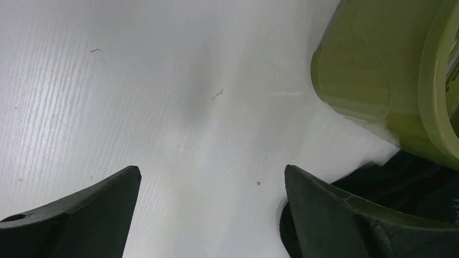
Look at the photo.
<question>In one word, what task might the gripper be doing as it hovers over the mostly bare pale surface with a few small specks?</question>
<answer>Cleaning</answer>
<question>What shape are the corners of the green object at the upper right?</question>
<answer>Rounded</answer>
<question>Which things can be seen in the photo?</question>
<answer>A green container, a dark item beneath it, two dark gripper fingers and a pale surface with small specks are in view.</answer>
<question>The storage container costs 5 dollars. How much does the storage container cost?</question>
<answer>The storage container costs 5 dollars.</answer>
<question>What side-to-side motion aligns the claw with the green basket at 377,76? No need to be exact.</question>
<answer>right by 14 cm</answer>
